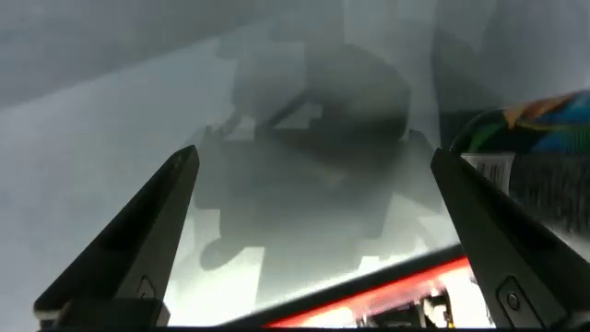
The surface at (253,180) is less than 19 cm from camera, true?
Yes.
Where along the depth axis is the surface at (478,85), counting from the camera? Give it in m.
About 0.145 m.
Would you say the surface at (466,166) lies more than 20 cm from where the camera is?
No.
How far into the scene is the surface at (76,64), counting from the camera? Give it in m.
It's 0.151 m away.
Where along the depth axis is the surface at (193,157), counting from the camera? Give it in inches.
The surface at (193,157) sits about 4.8 in away.
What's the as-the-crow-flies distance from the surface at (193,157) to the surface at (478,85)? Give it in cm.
Approximately 13.8 cm.
